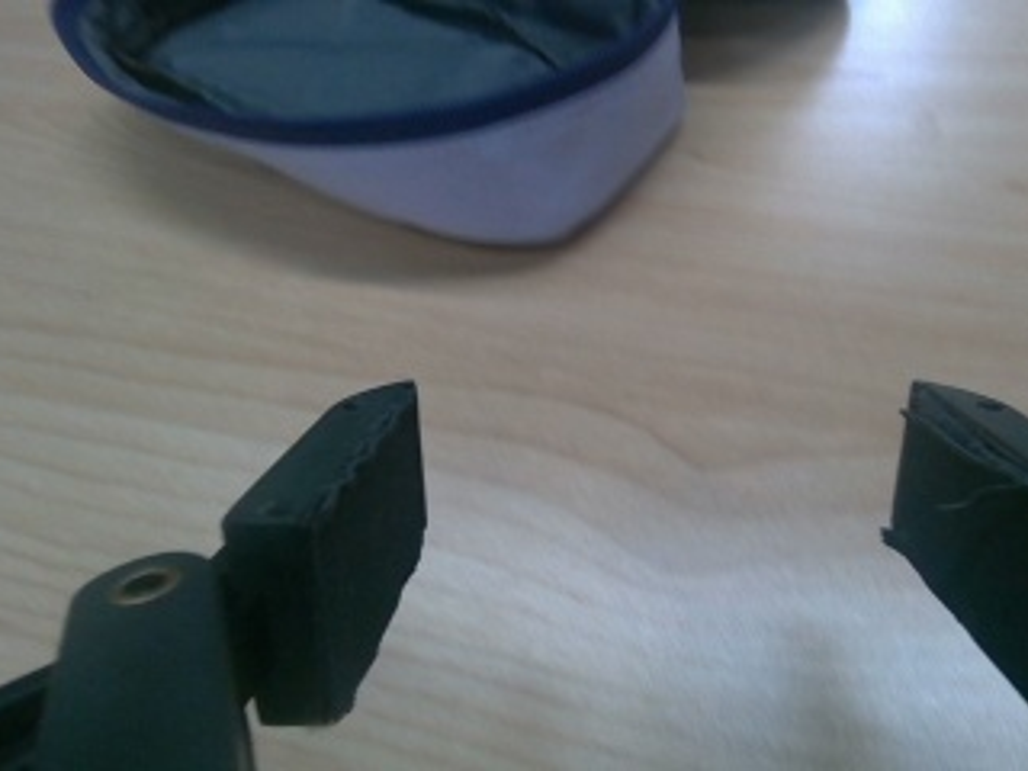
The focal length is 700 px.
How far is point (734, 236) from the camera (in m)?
0.198
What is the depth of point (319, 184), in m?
0.194
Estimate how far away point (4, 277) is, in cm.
21.7
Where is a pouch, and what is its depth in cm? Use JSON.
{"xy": [470, 117], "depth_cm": 16.8}
